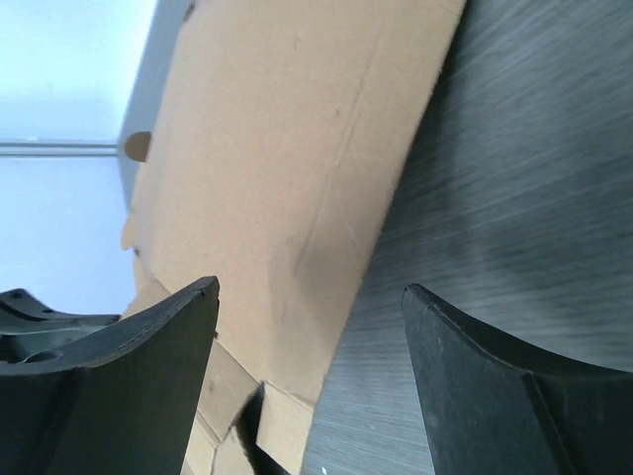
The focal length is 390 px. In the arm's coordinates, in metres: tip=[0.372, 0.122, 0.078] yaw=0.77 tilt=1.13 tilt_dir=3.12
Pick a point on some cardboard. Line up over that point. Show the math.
Cardboard: at (295, 99)
Going straight down, the gripper lands at: (338, 278)
Error right in the image ~ -0.062 m
Error up in the image ~ 0.080 m
Image right, in the arm's axes = (cos(yaw), sin(yaw)) = (cos(0.77), sin(0.77)) = (0.718, 0.696)
Image up, in the arm's axes = (-sin(yaw), cos(yaw)) = (-0.696, 0.718)
Move = error right * image right + error up * image up = -0.062 * (0.718, 0.696) + 0.080 * (-0.696, 0.718) = (-0.100, 0.014) m
Goal = tip + move = (0.372, 0.122) + (-0.100, 0.014) = (0.272, 0.136) m
Length of the move = sqrt((-0.100)**2 + 0.014**2) = 0.101 m
Lined up before moving (within 0.02 m)? 0.101 >= 0.02, so no
